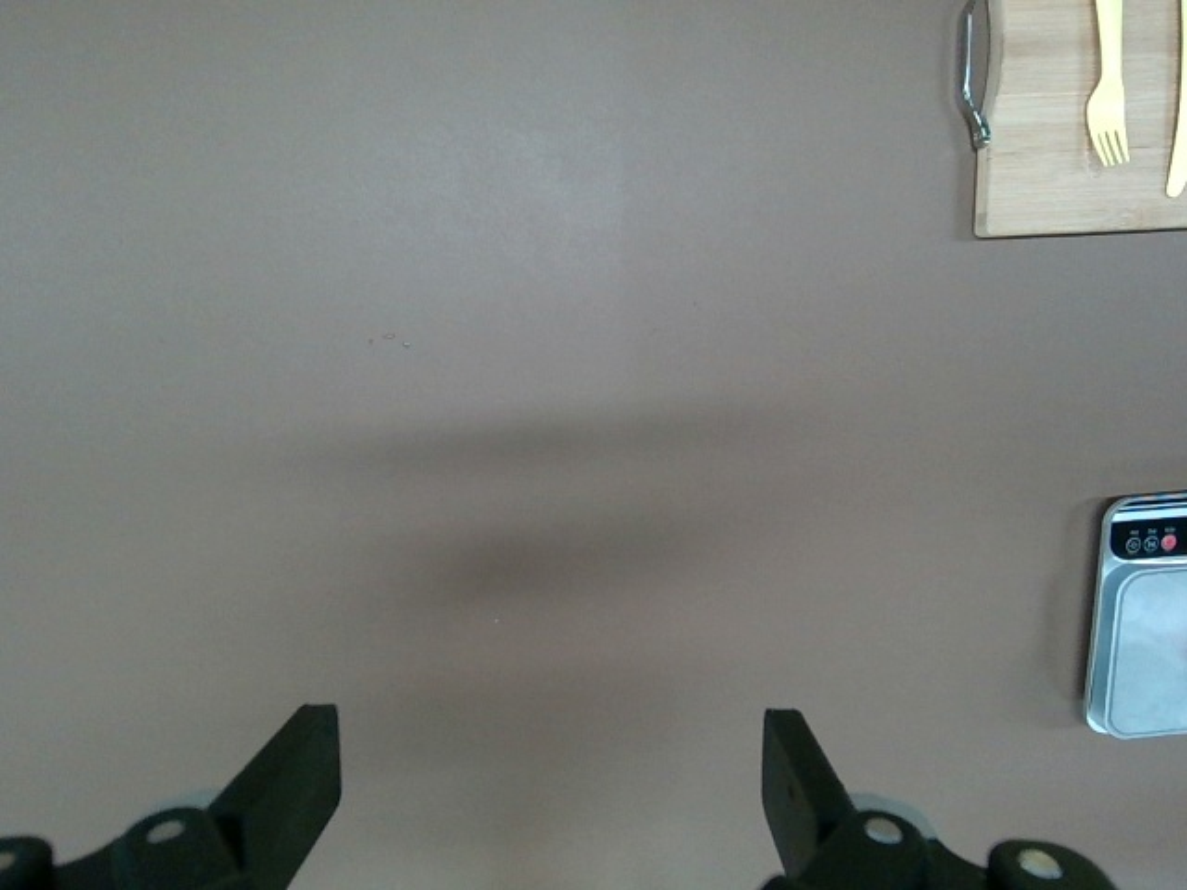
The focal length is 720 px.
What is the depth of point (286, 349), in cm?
49.0
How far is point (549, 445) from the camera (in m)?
0.52
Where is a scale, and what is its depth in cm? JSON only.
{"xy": [1135, 694], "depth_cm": 56.5}
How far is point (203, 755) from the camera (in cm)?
55.2
